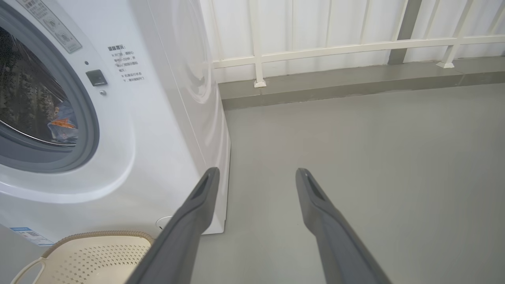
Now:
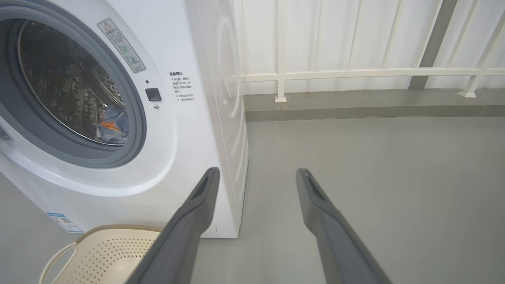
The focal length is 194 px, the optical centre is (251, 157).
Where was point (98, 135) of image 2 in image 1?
[54, 136]
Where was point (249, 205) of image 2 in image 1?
[234, 196]
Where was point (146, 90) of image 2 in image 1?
[88, 73]
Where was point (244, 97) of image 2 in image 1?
[220, 84]
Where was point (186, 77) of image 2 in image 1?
[129, 51]
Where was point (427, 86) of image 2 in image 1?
[405, 60]
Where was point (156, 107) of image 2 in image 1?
[103, 93]
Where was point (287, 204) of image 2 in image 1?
[274, 192]
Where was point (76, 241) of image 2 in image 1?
[43, 256]
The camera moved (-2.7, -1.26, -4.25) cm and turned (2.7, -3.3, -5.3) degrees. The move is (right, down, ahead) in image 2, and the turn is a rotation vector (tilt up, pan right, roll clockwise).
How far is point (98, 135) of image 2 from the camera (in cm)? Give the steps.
In image 1: (54, 136)
Lens distortion: too large to triangulate
Depth: about 54.2 cm
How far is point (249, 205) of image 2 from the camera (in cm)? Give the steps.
In image 1: (234, 196)
Lens distortion: small
Without the rotation = (234, 196) rotated by (-2.7, 3.3, 5.3) degrees = (241, 204)
Parallax in x = 241 - 249 = -8 px, too small to triangulate
Depth: about 71.2 cm
